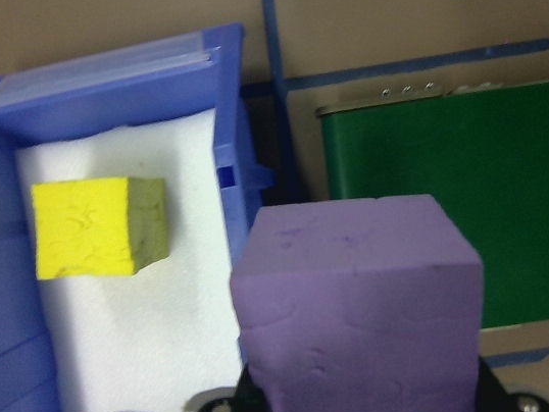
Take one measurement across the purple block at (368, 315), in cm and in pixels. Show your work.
Physical size ≈ 5.5 cm
Opposite edges: (237, 315), (481, 315)
Size in the image = 481 - 237 = 244 px
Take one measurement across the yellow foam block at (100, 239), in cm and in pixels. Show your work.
Physical size ≈ 5.9 cm
Opposite edges: (97, 178), (103, 274)
Size in the image = √((103 - 97)² + (274 - 178)²) = 96 px
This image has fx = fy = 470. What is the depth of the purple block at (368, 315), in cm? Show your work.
Depth = focal length · physical size / size in the image = 470 · 5.5 / 244 = 10.6 cm
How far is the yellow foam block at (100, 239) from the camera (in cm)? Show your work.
Depth = focal length · physical size / size in the image = 470 · 5.9 / 96 = 28.9 cm
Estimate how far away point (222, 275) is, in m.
0.345
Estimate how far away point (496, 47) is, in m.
0.364
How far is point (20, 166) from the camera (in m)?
0.350
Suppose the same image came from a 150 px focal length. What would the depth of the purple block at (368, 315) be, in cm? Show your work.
Depth = focal length · physical size / size in the image = 150 · 5.5 / 244 = 3.4 cm
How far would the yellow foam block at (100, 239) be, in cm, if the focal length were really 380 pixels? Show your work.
Depth = focal length · physical size / size in the image = 380 · 5.9 / 96 = 23.4 cm
